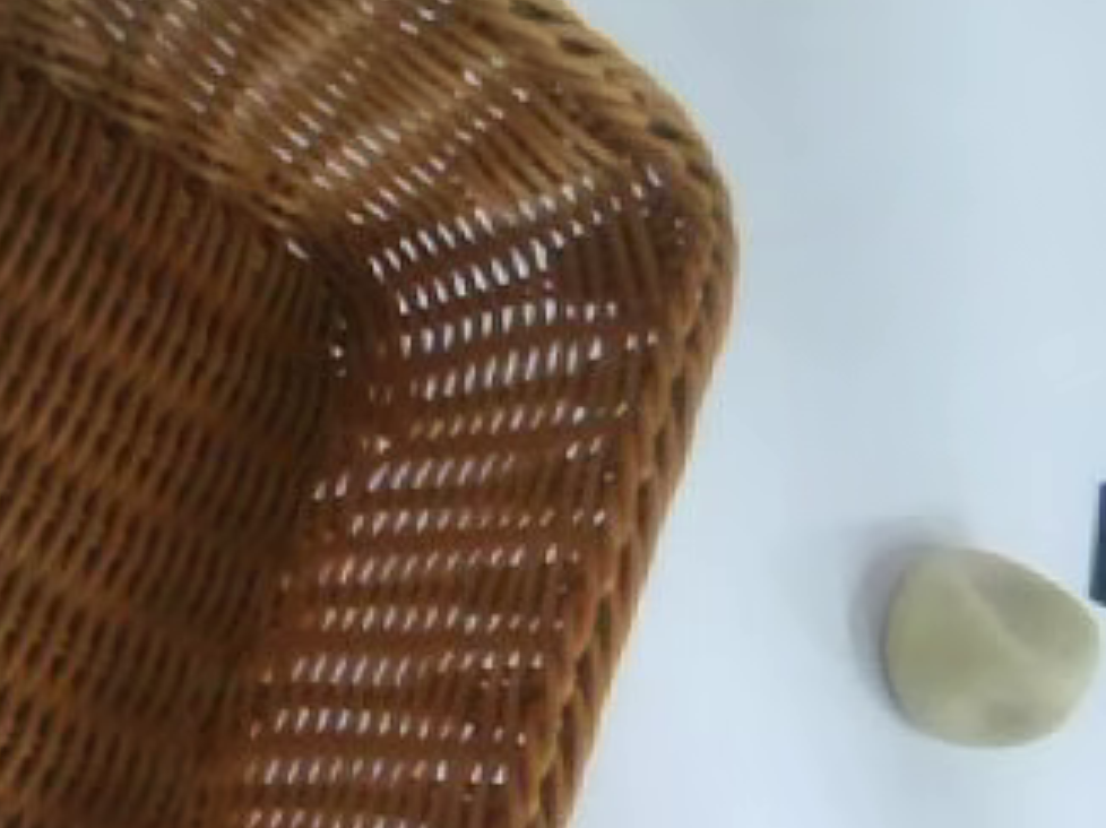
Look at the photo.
Which thirds line could the pastry reach without crossing the centre of the frame: right or left? Answer: Right.
After the wrist spins the camera 360 degrees about its viewing axis, where does the pastry appear, left or right? Answer: Right.
